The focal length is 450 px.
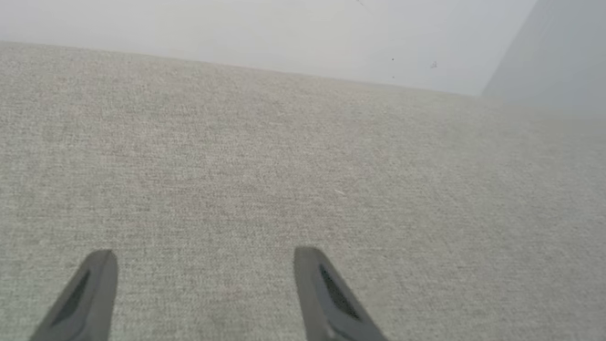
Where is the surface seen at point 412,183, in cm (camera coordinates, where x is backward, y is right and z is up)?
(-24.5, 5.5, -0.8)

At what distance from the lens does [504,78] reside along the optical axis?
82.7 centimetres

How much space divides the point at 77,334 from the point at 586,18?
913 mm

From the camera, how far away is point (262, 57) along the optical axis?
582mm

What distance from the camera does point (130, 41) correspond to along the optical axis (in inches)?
20.03

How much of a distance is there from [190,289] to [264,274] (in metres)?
0.029

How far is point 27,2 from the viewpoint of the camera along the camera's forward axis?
17.67 inches

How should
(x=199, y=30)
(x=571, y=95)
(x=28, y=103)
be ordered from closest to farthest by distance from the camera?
(x=28, y=103) → (x=199, y=30) → (x=571, y=95)

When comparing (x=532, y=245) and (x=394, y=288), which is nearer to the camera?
(x=394, y=288)

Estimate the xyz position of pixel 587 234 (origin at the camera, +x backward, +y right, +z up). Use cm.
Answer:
(-25.6, 14.5, -3.4)

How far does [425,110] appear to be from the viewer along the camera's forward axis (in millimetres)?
344

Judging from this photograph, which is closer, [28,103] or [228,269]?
[228,269]

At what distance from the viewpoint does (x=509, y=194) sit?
267 millimetres

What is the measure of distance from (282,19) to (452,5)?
22.2 centimetres

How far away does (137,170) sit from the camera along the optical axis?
190mm

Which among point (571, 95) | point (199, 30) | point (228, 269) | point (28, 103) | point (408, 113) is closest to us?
point (228, 269)

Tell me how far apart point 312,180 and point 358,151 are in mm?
48

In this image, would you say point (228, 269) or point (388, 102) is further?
point (388, 102)

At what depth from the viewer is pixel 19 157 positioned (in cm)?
17.4

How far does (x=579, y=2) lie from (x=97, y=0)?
707 millimetres

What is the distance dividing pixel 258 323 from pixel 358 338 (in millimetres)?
77

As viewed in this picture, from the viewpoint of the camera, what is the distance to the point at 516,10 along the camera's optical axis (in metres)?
0.668

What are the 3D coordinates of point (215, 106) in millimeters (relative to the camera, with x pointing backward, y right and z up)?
(-261, -51, 37)
